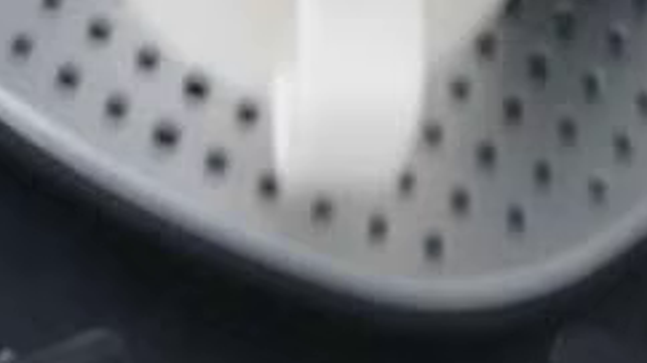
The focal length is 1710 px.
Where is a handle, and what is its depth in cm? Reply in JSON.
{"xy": [346, 54], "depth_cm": 19.5}
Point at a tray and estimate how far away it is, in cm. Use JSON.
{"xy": [602, 121], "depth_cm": 27.2}
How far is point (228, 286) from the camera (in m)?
0.297
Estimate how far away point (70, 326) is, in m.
0.293
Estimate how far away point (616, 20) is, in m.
0.276
